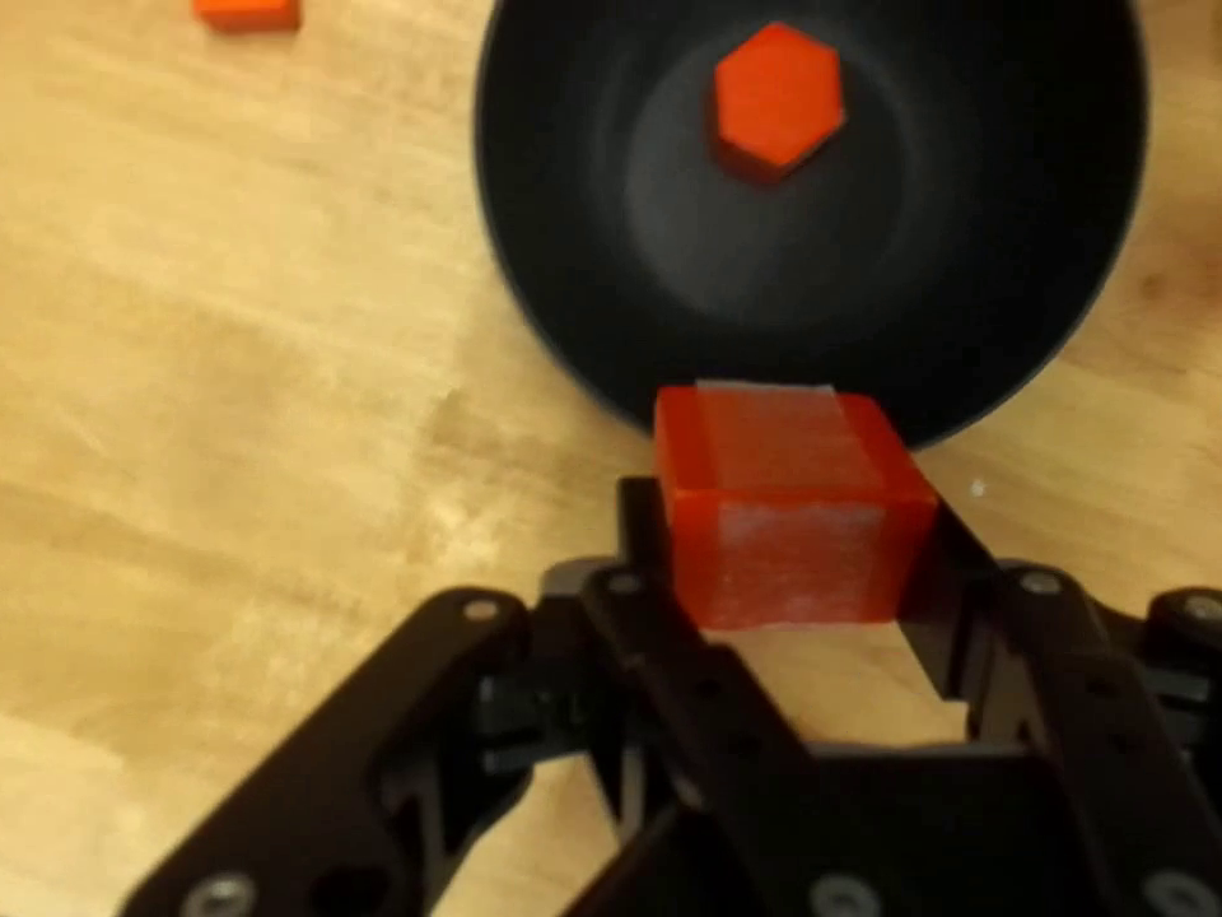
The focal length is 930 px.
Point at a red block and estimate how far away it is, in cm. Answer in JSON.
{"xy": [796, 508], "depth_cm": 14.5}
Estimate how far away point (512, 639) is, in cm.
11.4
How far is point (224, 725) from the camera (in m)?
0.32
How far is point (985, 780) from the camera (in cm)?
9.2
